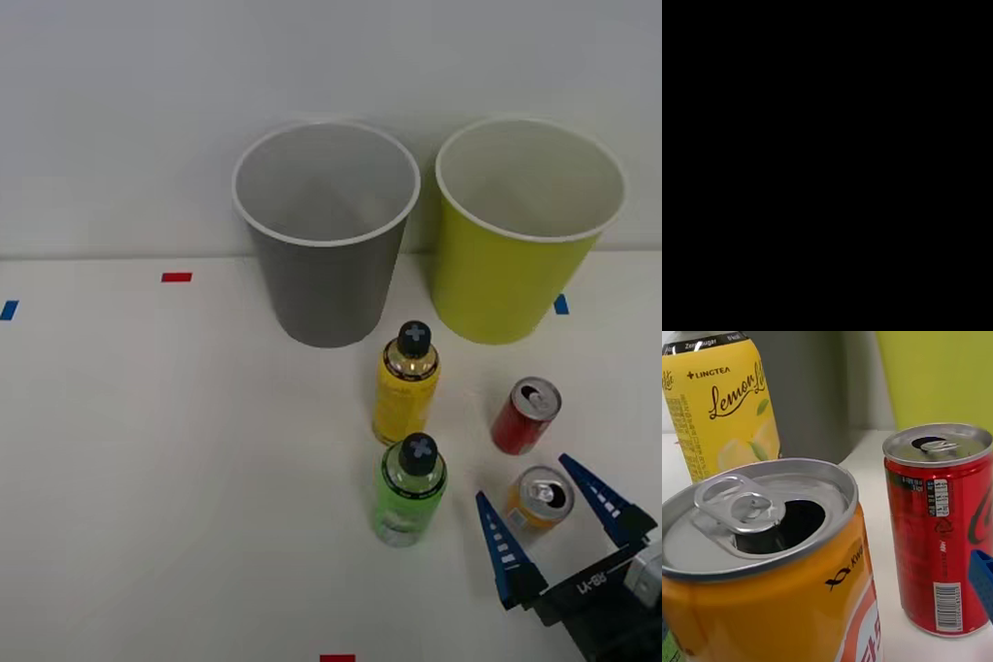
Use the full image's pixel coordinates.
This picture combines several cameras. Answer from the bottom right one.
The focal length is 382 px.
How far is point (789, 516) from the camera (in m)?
0.090
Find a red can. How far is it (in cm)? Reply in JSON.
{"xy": [940, 527], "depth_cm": 17.5}
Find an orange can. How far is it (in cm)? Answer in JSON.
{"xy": [773, 608], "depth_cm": 7.3}
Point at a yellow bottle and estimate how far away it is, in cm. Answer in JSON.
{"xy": [717, 399], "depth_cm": 21.8}
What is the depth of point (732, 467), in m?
0.233
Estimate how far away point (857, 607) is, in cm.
8.7
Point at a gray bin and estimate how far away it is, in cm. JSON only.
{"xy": [797, 337], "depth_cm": 35.9}
